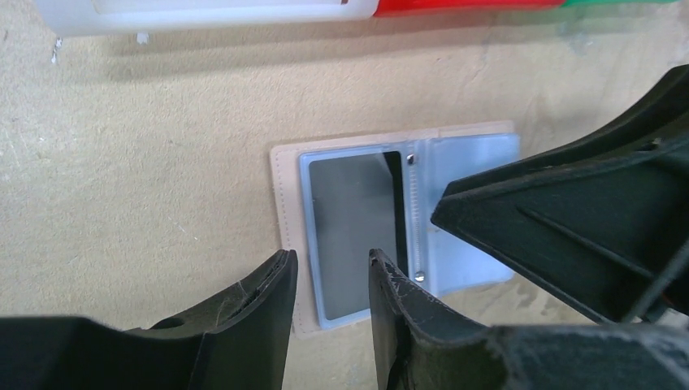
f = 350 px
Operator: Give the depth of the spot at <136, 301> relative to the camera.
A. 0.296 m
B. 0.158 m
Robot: B. 0.158 m
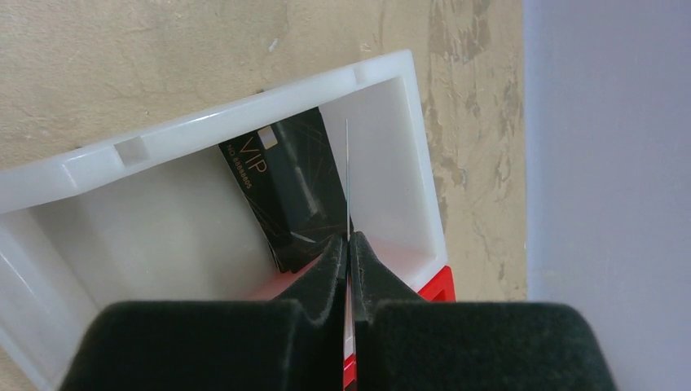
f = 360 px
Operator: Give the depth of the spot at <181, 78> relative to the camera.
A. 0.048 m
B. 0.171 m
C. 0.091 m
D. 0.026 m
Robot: B. 0.171 m
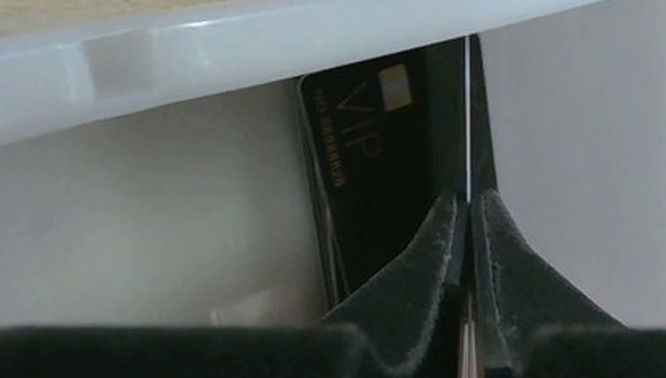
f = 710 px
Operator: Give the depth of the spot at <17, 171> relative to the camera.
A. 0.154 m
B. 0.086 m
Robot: A. 0.154 m
